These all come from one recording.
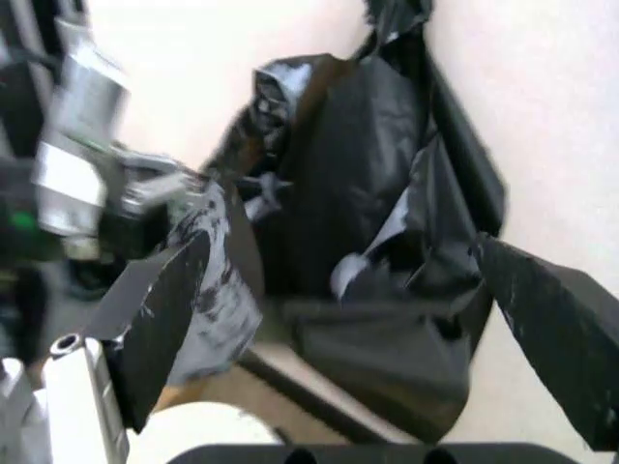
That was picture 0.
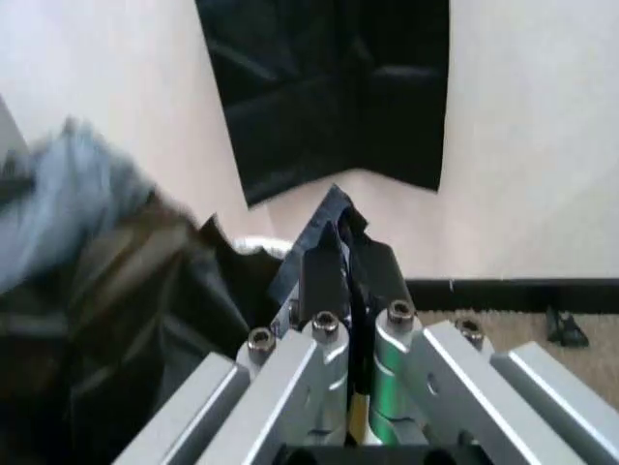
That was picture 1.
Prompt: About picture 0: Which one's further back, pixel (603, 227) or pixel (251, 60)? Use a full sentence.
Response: Between pixel (251, 60) and pixel (603, 227), the one that lies farther from the camera is pixel (251, 60).

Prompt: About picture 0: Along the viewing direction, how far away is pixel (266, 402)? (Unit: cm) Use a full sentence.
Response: Relative to the camera, pixel (266, 402) sits at a depth of 69.5 cm.

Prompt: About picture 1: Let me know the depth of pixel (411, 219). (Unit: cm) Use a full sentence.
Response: Seen from the camera, pixel (411, 219) lies at a depth of 50.9 cm.

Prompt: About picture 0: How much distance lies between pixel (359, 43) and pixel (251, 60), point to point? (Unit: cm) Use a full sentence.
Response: The estimated distance from pixel (251, 60) to pixel (359, 43) is 16.7 cm.

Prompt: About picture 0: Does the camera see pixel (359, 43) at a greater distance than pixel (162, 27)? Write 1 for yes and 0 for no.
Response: 0

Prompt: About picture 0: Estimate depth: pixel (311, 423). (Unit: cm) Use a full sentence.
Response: The image puts pixel (311, 423) at a depth of 66.6 cm.

